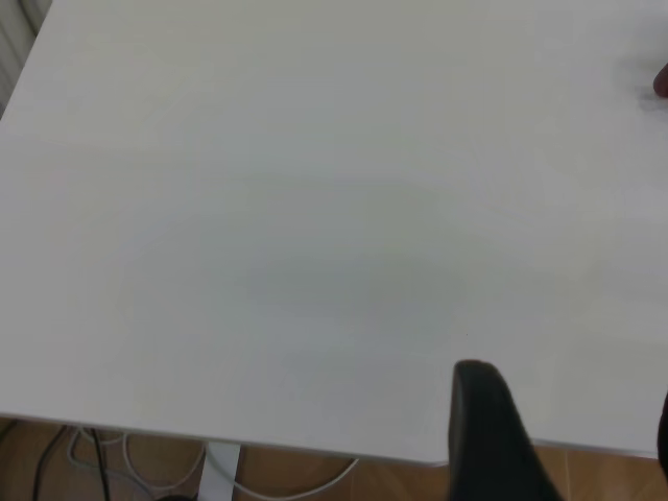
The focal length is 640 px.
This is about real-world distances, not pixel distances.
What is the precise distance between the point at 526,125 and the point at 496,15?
0.443 ft

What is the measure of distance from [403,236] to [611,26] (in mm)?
319

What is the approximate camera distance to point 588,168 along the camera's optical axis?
0.565m

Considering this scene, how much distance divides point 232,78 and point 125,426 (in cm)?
32.3

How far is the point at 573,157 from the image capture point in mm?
569

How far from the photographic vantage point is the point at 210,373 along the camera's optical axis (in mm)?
476

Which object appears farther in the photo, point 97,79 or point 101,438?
point 101,438

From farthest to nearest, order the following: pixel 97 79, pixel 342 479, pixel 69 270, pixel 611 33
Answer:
pixel 342 479 > pixel 611 33 > pixel 97 79 > pixel 69 270

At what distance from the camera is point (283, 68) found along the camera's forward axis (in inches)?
23.76

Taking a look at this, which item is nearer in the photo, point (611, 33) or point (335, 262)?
point (335, 262)

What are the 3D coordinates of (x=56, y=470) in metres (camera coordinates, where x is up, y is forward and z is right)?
(-0.392, 1.191, -0.524)

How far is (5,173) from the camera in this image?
1.788 feet

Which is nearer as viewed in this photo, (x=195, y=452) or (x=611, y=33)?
(x=611, y=33)

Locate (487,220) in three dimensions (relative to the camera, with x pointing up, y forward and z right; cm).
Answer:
(3.2, 53.9, 12.4)

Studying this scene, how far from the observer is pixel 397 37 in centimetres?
62.4

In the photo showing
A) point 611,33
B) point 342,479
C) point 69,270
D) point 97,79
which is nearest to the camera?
point 69,270

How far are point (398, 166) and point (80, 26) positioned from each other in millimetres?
335

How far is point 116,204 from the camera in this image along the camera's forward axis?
535 mm

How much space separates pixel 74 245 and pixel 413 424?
302 mm

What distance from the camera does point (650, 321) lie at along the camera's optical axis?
1.653ft

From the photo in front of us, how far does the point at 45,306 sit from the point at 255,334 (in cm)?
16.2

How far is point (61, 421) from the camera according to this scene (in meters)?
0.460

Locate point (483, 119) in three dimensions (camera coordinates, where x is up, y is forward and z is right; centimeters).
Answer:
(12.7, 58.5, 13.0)
